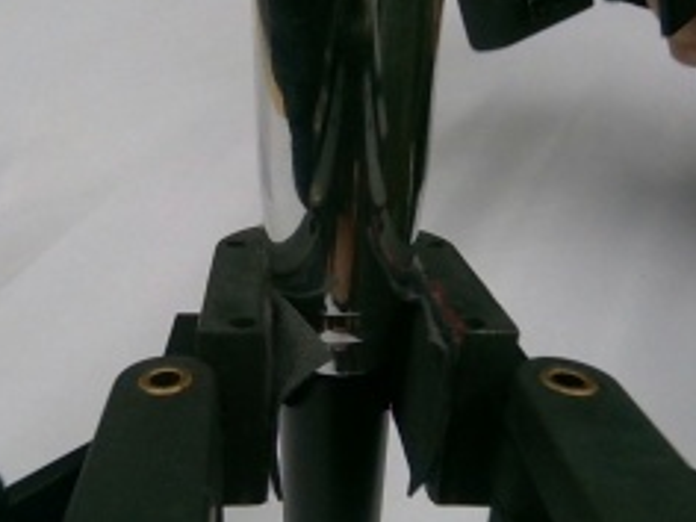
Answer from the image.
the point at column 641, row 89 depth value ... 38.6 centimeters.
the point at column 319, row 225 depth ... 8.0 centimeters.
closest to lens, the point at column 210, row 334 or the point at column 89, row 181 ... The point at column 210, row 334.
